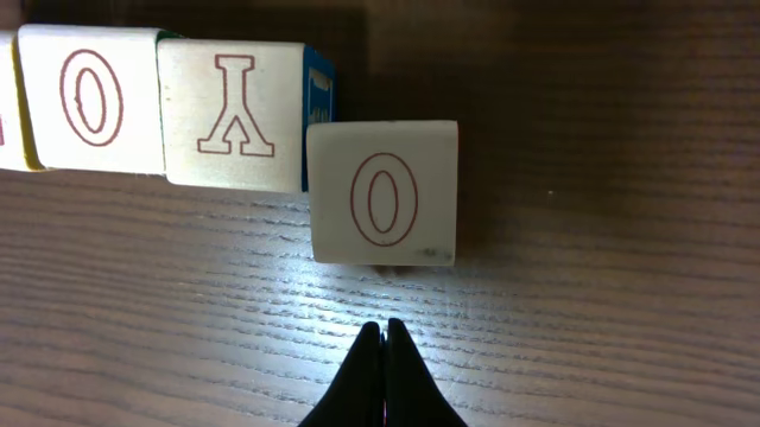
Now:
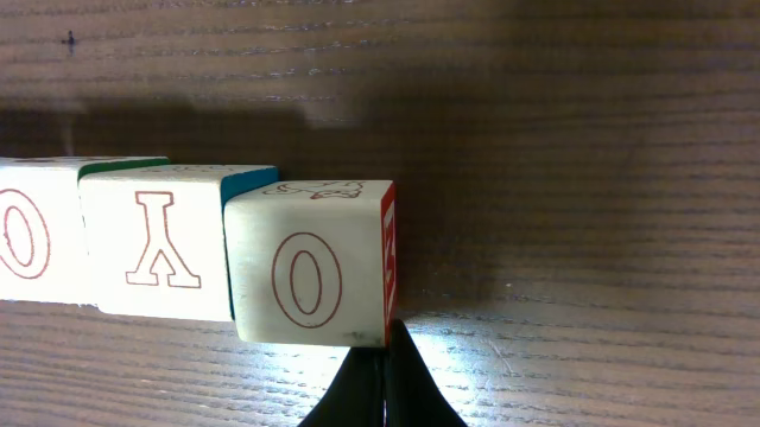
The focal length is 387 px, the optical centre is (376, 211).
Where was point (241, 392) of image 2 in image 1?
[279, 296]
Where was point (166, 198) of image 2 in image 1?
[247, 62]
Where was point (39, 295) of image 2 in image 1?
[106, 165]
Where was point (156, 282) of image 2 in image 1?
[228, 150]
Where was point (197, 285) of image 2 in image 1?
[270, 153]
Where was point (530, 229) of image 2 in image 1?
[575, 138]
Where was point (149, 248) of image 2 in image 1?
[224, 114]
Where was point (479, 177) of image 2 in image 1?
[531, 84]
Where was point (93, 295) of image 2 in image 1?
[162, 164]
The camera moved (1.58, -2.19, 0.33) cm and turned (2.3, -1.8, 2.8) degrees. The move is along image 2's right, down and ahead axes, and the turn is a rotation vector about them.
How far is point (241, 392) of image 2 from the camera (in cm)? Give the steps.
In image 1: (279, 296)
Lens distortion: small
With the camera's turn undone = (279, 296) rotated by (-2.3, 1.8, -2.8) degrees = (296, 316)
Shift in y = 316 - 392 = -76 px
Pixels from centre = 316 - 211 = 105 px
Depth = (focal length × move down - pixels from centre × move ahead) / shift = (387 × (-2.19) - 105 × 0.33) / (-76) = (-847.53 - 34.65) / (-76) = -882.18 / (-76) = 11.6 cm
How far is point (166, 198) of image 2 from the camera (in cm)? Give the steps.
In image 1: (247, 62)
Lens distortion: small
With the camera's turn undone = (247, 62) rotated by (-2.3, 1.8, -2.8) degrees = (256, 87)
Shift in y = 87 - 198 = -111 px
Pixels from centre = 87 - 211 = -124 px
Depth = (focal length × move down - pixels from centre × move ahead) / shift = (387 × (-2.19) - (-124) × 0.33) / (-111) = (-847.53 - (-40.92)) / (-111) = -806.61 / (-111) = 7.3 cm
